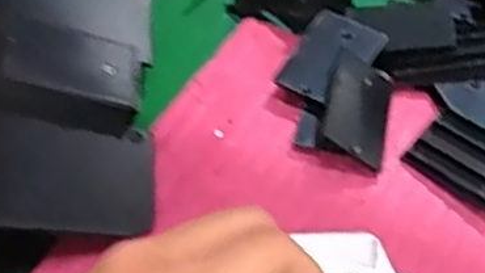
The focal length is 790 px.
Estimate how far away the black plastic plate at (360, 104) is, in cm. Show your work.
Opposite edges: (342, 52), (378, 171)
True size ~ 5.9 cm
Size in the image = sqrt((378 - 342)**2 + (171 - 52)**2) = 124 px
Depth = focal length * true size / size in the image = 790 * 5.9 / 124 = 37.6 cm
